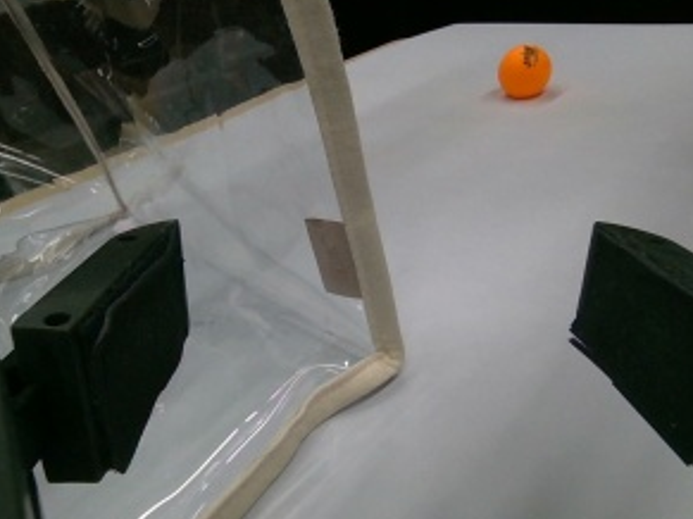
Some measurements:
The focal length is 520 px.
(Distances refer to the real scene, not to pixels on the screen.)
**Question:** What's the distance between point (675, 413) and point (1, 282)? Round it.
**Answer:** Close to 33 centimetres.

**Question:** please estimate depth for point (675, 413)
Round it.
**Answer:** The camera is 8 centimetres from point (675, 413).

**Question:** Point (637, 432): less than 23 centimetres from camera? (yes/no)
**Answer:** Yes.

